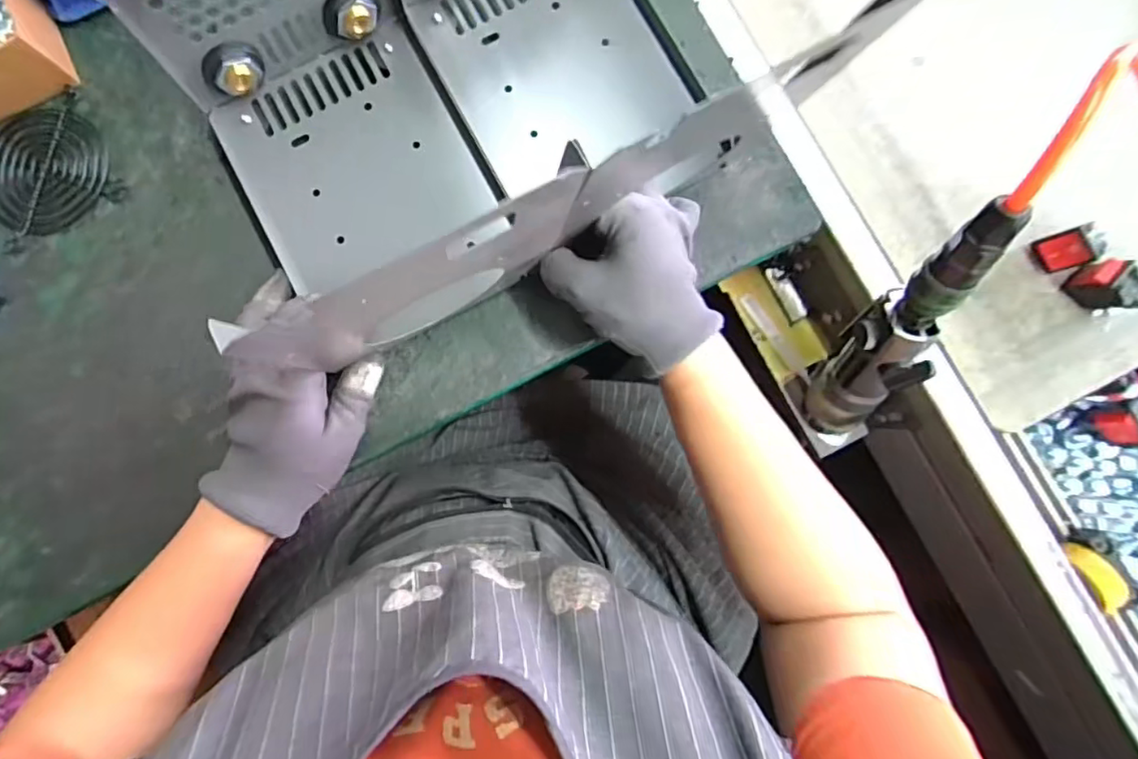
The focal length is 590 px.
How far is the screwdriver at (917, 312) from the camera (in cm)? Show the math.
Opposite edges: (801, 416), (1031, 213)
Actual size parallel to the image plane ≈ 19.2 cm
Size in the image = √((1031 - 801)² + (416 - 213)²) = 307 px
Distance = focal length × actual size / size in the image = 590 × 19.2 / 307 = 36.9 cm
